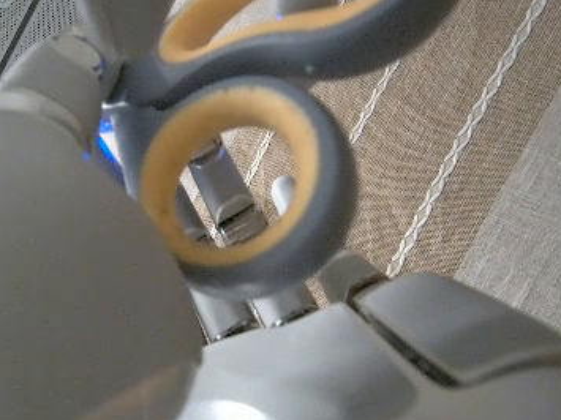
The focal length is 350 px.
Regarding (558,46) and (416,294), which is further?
(558,46)

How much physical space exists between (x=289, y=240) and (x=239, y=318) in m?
0.062

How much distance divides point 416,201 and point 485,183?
0.065 meters

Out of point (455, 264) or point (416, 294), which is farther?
point (455, 264)

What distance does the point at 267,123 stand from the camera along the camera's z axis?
8.8 centimetres

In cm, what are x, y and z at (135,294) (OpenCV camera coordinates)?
(-2.4, 1.3, 5.3)

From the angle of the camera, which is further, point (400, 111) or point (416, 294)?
point (400, 111)

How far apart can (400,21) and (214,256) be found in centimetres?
5.7

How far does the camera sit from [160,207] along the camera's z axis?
9.0cm

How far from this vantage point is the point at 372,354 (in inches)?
2.76

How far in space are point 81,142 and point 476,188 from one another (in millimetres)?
452

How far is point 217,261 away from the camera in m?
0.078

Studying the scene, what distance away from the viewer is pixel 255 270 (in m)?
0.075

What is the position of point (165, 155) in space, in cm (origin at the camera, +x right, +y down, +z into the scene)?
(-3.1, -1.3, 9.1)

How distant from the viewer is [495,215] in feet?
1.441

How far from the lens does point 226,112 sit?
90 mm

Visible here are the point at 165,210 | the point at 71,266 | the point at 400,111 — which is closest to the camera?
the point at 71,266

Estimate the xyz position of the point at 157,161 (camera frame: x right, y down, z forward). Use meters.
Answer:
(-0.033, -0.012, 0.091)

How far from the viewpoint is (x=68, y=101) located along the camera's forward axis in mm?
75

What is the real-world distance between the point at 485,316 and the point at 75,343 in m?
0.070

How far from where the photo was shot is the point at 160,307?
0.056m

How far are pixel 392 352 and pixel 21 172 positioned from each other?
70 mm

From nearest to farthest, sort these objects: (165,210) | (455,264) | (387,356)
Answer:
1. (387,356)
2. (165,210)
3. (455,264)
